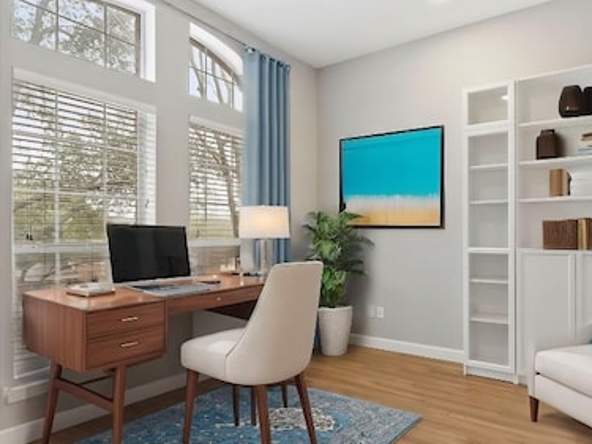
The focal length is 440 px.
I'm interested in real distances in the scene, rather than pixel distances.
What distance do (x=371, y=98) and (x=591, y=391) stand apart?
3.02 meters

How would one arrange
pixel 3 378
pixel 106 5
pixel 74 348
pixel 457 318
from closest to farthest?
pixel 74 348, pixel 3 378, pixel 106 5, pixel 457 318

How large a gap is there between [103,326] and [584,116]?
10.5 feet

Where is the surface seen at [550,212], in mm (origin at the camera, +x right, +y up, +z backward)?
(1908, 69, -3196)

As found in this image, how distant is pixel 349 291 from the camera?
4329 millimetres

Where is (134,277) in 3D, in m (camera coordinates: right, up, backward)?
(-0.92, -0.32, -2.61)

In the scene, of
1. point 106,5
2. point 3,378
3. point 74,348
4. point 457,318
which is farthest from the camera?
point 457,318

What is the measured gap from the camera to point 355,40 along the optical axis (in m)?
3.93

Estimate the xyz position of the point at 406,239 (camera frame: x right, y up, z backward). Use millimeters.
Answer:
(1014, -162, -3960)

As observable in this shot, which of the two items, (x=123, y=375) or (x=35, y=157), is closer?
(x=123, y=375)

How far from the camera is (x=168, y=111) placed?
3.19m

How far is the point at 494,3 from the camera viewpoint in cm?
327

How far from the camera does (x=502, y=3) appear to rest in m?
3.27

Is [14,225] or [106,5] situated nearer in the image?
[14,225]

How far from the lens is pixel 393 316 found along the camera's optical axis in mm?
3999

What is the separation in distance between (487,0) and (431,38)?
25.3 inches

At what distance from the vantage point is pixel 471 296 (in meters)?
3.38

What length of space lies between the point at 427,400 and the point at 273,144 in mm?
2399

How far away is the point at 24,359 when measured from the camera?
2475mm

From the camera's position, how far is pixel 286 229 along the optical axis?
337cm

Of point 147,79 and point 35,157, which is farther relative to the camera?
point 147,79

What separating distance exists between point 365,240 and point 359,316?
2.43 feet

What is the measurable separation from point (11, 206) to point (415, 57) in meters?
3.25
